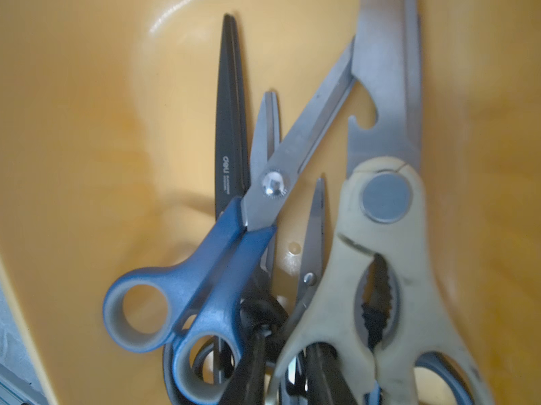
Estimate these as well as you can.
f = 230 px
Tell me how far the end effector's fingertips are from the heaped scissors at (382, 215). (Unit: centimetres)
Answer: 6.2
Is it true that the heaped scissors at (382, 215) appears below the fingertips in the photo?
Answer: no
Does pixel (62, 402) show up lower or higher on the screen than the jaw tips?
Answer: lower
